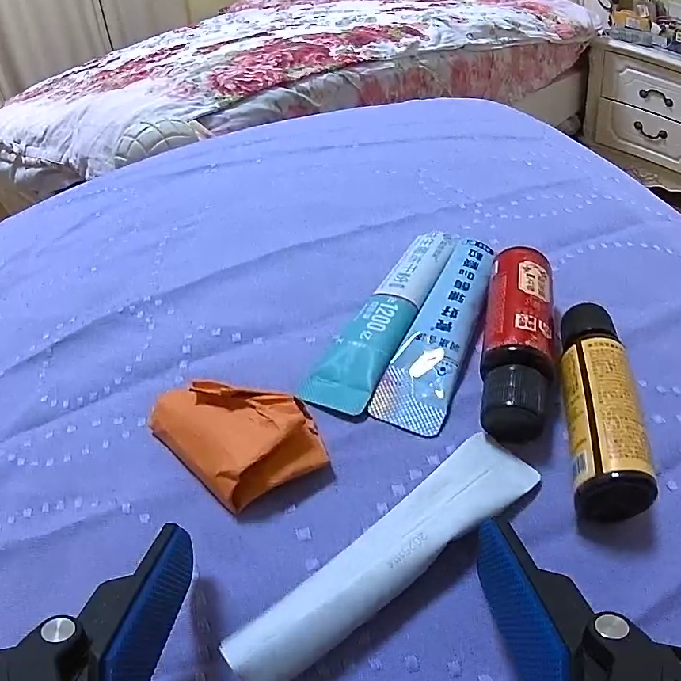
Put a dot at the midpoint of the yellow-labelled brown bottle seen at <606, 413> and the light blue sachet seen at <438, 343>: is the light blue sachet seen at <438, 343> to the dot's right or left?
left
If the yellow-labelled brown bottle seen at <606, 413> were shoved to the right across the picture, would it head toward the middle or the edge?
the edge
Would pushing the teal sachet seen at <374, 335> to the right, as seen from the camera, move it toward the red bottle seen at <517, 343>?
yes
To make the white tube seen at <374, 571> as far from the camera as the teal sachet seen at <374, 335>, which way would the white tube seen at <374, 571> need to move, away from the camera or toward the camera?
away from the camera
